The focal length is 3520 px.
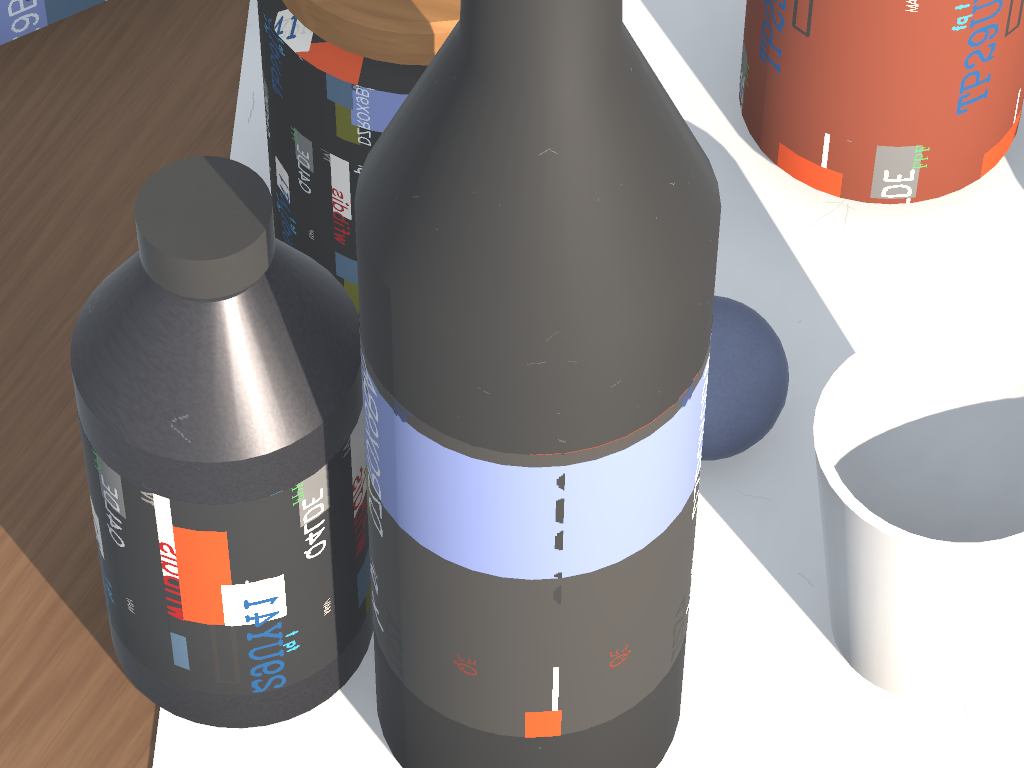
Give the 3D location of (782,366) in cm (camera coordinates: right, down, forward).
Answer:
(6.9, -0.4, 90.0)

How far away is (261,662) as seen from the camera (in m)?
0.846

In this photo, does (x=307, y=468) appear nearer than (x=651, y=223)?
No

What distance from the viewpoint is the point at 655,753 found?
855mm

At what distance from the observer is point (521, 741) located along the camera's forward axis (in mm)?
822

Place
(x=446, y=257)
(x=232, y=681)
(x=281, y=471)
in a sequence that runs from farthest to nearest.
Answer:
(x=232, y=681) → (x=281, y=471) → (x=446, y=257)

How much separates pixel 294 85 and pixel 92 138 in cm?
12.7

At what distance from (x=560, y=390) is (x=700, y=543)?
0.639ft

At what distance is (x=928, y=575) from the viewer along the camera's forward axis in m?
0.818

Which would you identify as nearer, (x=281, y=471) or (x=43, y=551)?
(x=281, y=471)

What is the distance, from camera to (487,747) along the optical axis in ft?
2.710

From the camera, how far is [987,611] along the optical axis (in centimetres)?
83.5

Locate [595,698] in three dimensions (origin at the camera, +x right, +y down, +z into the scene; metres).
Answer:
(0.019, 0.073, 0.812)

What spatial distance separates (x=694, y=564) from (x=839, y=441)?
0.222 feet

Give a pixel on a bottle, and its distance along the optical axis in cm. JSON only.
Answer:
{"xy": [225, 456], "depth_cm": 78.1}

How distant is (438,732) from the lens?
2.727 ft

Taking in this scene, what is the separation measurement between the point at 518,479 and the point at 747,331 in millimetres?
168

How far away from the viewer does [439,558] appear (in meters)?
0.773
